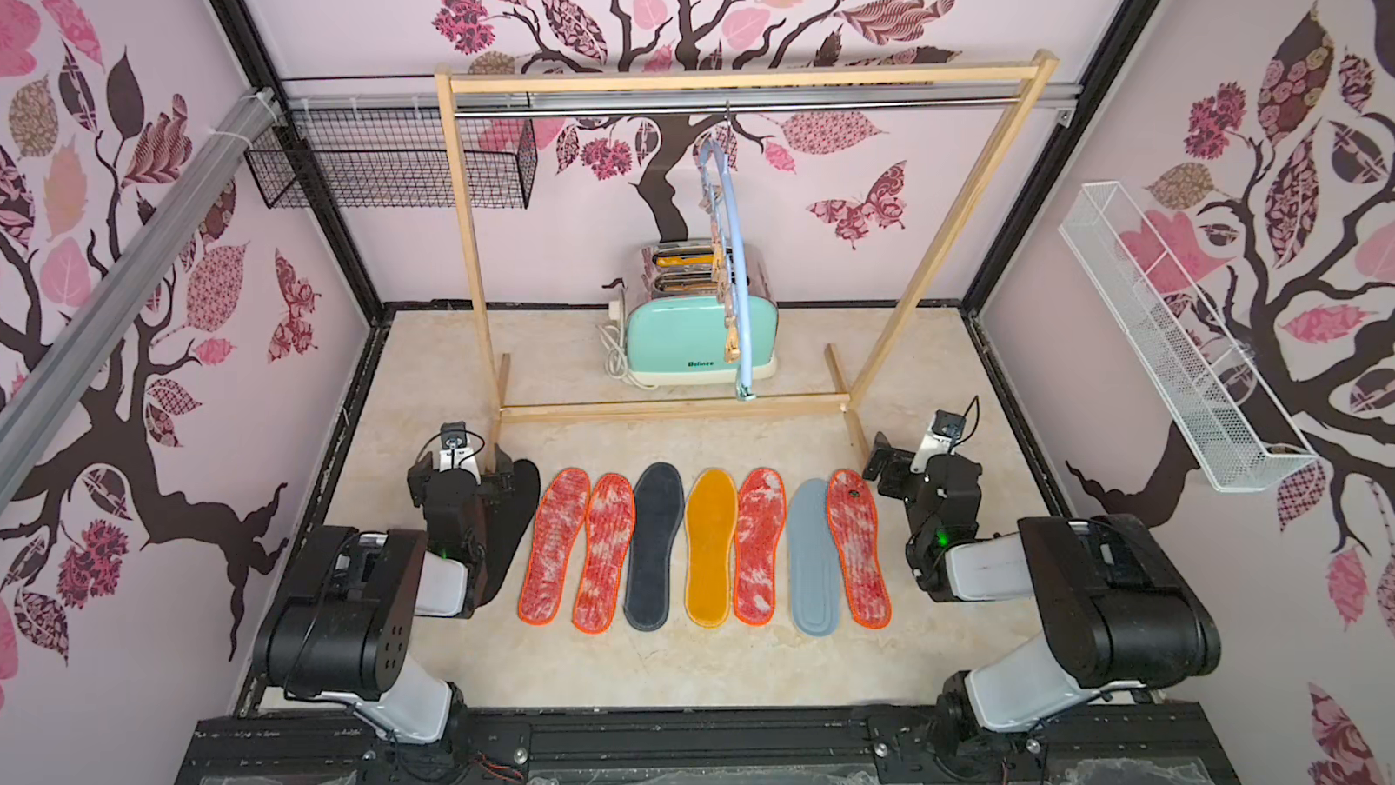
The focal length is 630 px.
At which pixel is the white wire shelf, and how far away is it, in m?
(1229, 416), 0.682 m
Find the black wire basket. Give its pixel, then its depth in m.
(370, 171), 1.076 m
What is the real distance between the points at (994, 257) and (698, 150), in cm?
59.3
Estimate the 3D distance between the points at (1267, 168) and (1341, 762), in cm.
61.3
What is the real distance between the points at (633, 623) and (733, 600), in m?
0.14
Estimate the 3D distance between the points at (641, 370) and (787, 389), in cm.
26.4
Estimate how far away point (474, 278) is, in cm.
79.7
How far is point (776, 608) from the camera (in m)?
0.86
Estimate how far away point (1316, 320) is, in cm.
63.8
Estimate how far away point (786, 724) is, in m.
0.79
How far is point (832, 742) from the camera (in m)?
0.77
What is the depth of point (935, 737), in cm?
73.3
